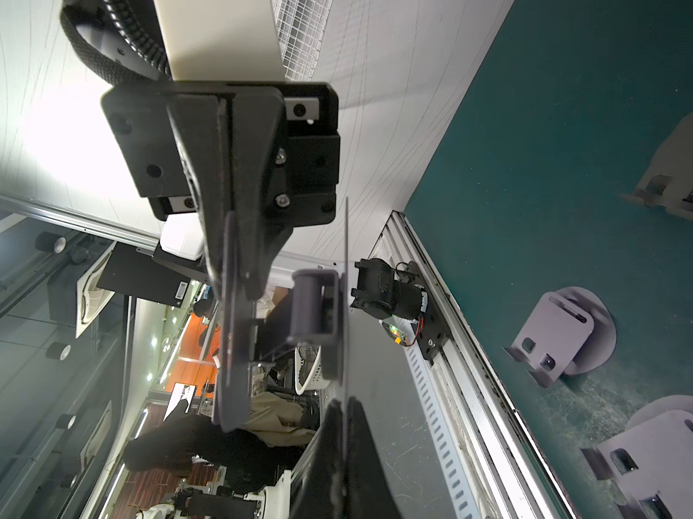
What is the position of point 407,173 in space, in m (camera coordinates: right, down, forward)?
(0.153, -0.203, 0.730)

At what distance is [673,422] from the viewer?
0.22 metres

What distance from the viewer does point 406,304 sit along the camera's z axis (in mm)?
526

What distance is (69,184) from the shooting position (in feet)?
2.16

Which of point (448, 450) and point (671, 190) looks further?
point (448, 450)

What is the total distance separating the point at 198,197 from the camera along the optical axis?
10.9 cm

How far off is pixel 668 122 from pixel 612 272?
0.457 ft

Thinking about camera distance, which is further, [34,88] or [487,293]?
[34,88]

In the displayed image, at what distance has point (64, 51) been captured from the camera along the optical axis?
524 mm

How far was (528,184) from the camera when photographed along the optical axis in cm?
40.5

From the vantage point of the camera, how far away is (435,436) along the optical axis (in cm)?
44.7

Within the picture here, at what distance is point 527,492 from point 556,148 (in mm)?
376

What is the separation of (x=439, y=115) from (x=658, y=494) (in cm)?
64.1

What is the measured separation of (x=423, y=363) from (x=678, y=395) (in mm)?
314

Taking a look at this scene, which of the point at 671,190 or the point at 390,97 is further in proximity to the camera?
the point at 390,97

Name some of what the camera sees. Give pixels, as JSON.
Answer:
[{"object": "small hinge block", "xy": [315, 305]}]

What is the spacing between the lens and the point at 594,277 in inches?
11.94

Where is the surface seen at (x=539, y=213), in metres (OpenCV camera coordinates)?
(0.247, -0.055, 0.378)
